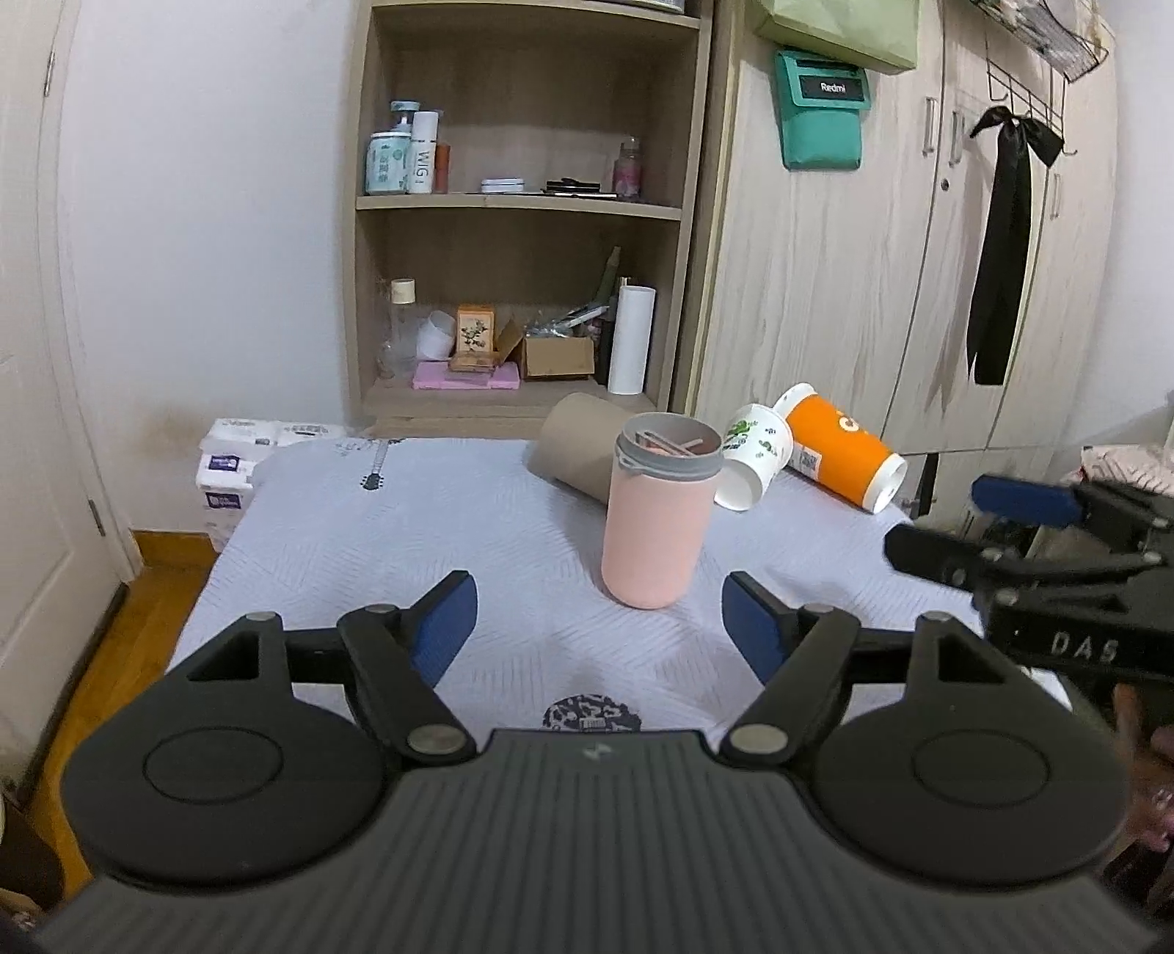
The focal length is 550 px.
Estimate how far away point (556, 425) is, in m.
0.430
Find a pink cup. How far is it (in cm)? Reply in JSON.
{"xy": [662, 494], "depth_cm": 28.9}
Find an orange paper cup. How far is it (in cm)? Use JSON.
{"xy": [837, 452], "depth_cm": 47.5}
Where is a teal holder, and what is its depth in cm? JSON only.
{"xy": [821, 94], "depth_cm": 56.3}
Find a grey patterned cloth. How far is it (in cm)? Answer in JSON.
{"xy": [320, 548], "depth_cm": 34.9}
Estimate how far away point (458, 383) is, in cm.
85.9
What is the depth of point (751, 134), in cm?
62.3
